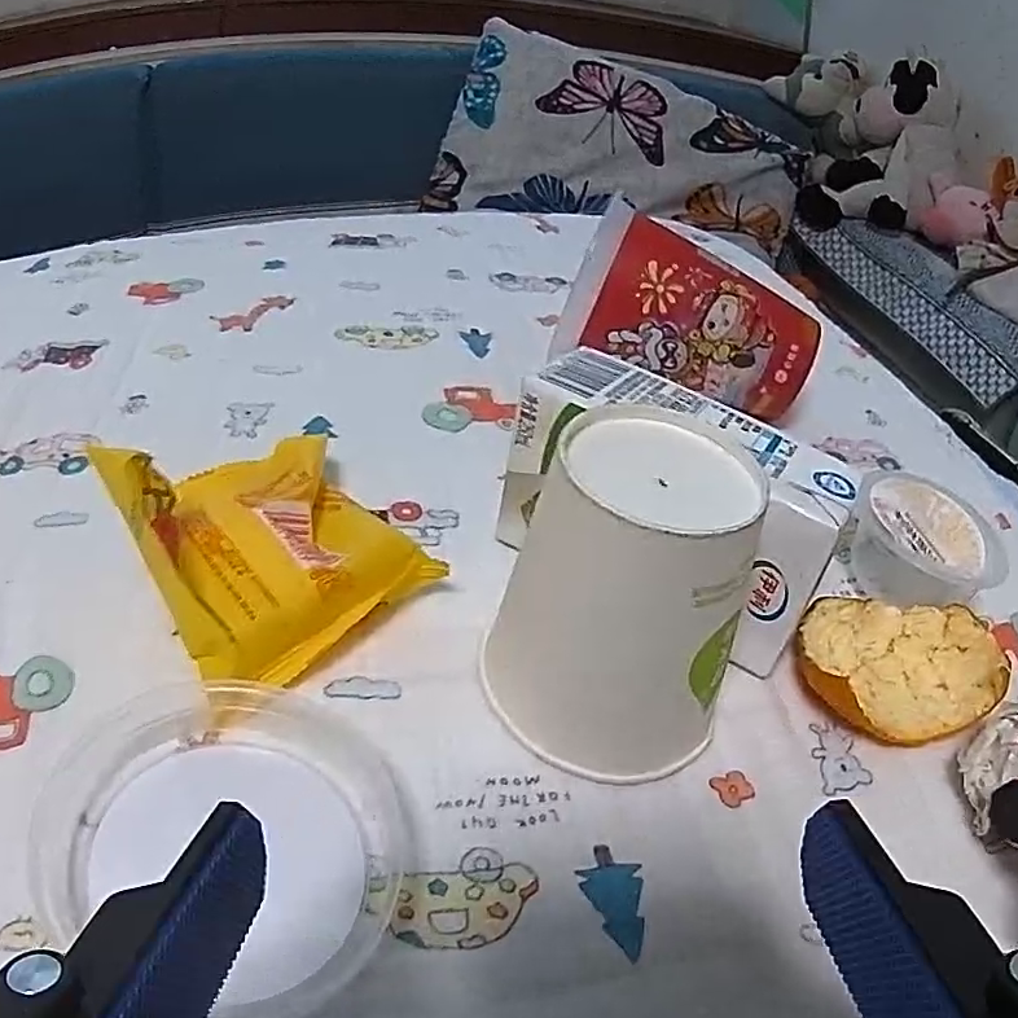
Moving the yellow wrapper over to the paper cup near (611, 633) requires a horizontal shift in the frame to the right.
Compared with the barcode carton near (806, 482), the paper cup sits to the left in the photo.
